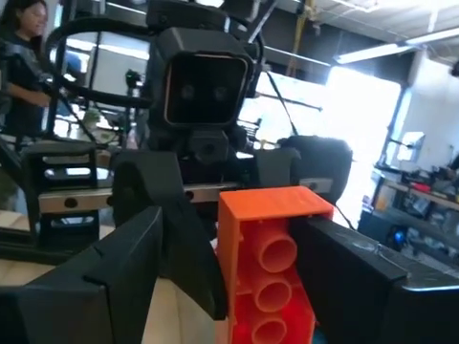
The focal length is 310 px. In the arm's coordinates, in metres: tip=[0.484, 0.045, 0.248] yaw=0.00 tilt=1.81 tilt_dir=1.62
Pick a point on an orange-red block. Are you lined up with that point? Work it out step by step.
Orange-red block: at (273, 319)
Where the gripper would land if it went straight down: (224, 259)
Gap right in the picture ≈ 0.018 m
Gap up in the picture ≈ -0.014 m
Picture right, in the arm's axes = (cos(yaw), sin(yaw)) = (cos(0.00), sin(0.00)) = (1.000, 0.000)
Picture up, in the arm's axes = (-sin(yaw), cos(yaw)) = (0.000, 1.000)
Move = gap right × picture right + gap up × picture up = 0.018 × (1.000, 0.000) + (-0.014) × (0.000, 1.000) = (0.018, -0.014) m
Target = tip + move = (0.484, 0.045) + (0.018, -0.014) = (0.502, 0.031) m
Distance to move = √(0.018² + (-0.014)²) = 0.023 m
Lined up (within 0.02 m)? 0.023 ≥ 0.02, so no
